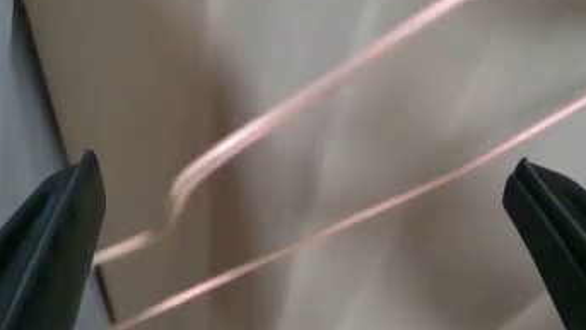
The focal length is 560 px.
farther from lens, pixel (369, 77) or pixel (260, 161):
pixel (260, 161)
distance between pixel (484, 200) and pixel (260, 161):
22.2cm
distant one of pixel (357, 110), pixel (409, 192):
pixel (409, 192)
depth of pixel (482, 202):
55.4cm
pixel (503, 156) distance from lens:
50.5cm
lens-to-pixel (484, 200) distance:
55.2cm
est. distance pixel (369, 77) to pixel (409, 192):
15.4cm
